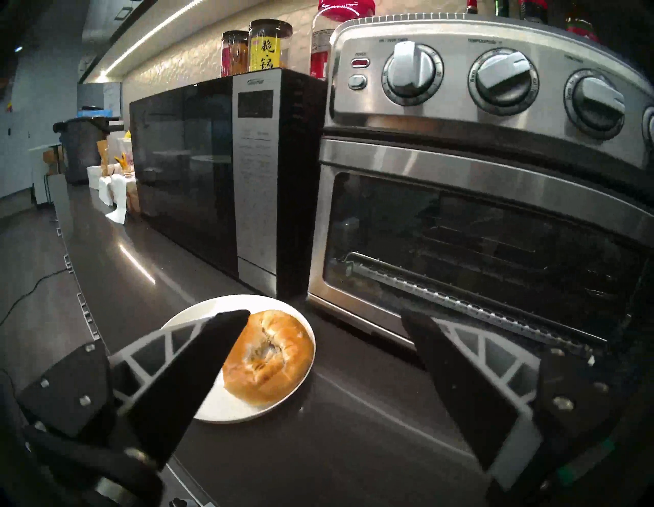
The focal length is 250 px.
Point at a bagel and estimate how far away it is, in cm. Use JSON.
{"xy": [269, 359], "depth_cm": 23.3}
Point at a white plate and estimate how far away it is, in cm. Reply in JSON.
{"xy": [221, 407], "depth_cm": 21.2}
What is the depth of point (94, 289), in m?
0.349
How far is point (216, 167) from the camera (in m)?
0.351
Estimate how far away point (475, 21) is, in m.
0.147
